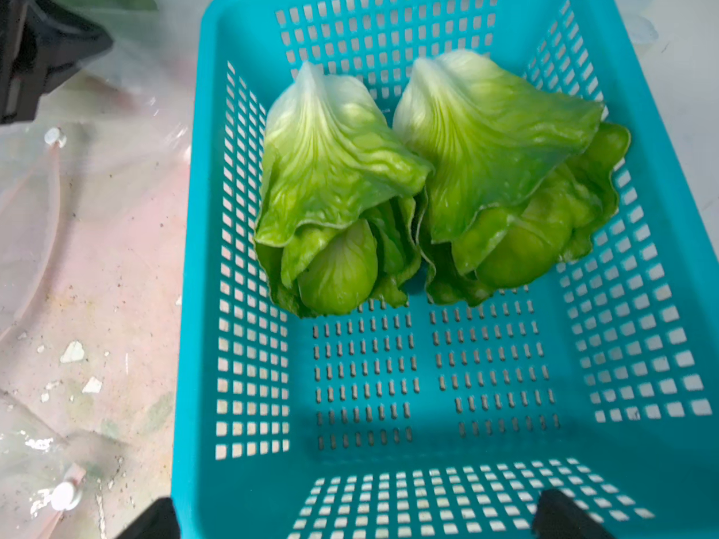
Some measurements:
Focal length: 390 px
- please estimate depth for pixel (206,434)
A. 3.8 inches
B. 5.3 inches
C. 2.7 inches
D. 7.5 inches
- D. 7.5 inches
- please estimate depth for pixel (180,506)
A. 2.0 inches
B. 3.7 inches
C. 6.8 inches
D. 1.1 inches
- C. 6.8 inches
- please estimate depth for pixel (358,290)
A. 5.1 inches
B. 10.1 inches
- B. 10.1 inches
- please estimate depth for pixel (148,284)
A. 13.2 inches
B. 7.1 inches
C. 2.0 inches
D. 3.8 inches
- A. 13.2 inches
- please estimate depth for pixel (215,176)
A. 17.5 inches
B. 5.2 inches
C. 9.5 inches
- C. 9.5 inches
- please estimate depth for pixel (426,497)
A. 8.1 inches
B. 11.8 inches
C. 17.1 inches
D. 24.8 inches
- A. 8.1 inches
